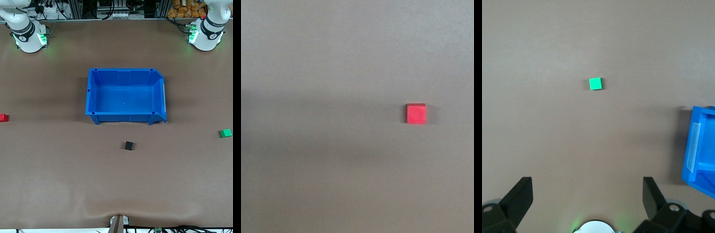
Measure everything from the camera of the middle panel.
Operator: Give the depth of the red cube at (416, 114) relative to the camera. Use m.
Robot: 0.590 meters
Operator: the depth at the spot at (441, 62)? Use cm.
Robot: 60.0 centimeters
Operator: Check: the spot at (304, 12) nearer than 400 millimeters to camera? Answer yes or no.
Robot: no
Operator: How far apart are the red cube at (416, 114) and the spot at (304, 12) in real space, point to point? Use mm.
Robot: 289 millimeters
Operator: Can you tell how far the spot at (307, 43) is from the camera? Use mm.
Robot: 632 millimeters
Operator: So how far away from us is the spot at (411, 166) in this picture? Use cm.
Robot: 64.9 centimeters
